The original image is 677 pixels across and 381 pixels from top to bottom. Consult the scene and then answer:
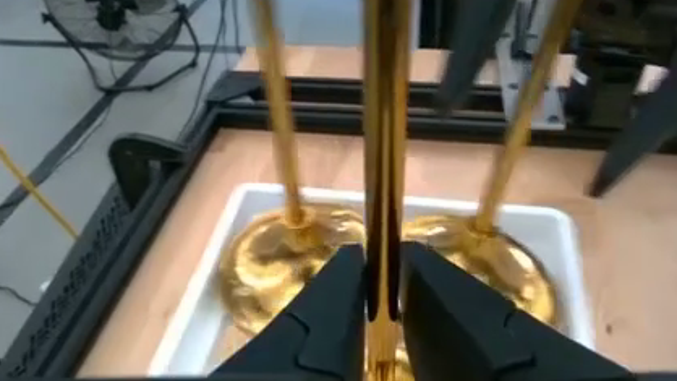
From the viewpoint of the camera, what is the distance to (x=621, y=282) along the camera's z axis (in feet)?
1.197

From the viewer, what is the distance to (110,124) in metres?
2.018

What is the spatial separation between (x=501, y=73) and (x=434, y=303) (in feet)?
1.644

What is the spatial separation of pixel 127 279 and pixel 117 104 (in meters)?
1.944

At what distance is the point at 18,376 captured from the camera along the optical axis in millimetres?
326

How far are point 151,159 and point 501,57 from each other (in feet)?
1.231

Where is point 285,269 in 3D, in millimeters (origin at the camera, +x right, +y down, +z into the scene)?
(-18, 28, 185)

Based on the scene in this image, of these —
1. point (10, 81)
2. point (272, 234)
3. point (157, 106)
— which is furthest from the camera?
point (10, 81)

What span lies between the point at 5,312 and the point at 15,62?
154.7 cm

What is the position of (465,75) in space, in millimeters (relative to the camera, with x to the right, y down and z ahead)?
(36, -33, 150)

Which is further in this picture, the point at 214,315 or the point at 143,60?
the point at 143,60

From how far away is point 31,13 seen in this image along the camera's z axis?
2871mm

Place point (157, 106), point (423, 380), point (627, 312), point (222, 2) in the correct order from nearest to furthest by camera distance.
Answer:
point (423, 380), point (627, 312), point (157, 106), point (222, 2)

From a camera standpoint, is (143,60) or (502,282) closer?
(502,282)

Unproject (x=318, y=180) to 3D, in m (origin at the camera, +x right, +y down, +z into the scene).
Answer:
(-0.018, -0.009, 0.459)

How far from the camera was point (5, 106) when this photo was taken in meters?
2.163

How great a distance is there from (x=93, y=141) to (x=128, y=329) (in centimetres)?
178.9

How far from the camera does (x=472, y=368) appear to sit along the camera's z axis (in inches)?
2.61

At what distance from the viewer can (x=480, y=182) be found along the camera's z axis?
17.55 inches

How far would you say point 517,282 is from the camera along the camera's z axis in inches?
6.76

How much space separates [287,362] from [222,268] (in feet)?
0.464

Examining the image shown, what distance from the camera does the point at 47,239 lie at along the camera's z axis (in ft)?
5.217

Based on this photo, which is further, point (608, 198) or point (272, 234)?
point (608, 198)
